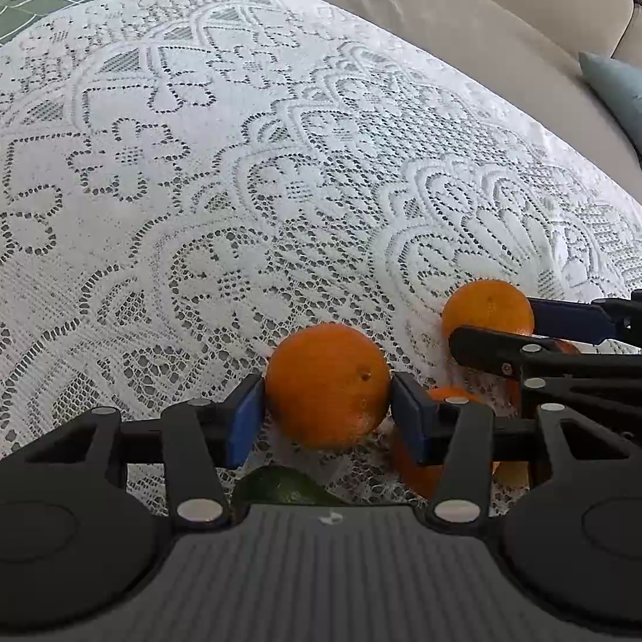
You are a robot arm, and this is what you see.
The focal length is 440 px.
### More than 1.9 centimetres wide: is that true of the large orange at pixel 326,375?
yes

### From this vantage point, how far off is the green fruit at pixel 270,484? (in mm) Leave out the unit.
124

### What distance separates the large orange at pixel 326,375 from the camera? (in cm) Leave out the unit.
13.5

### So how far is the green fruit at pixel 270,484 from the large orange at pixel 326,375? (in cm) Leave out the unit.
3.9

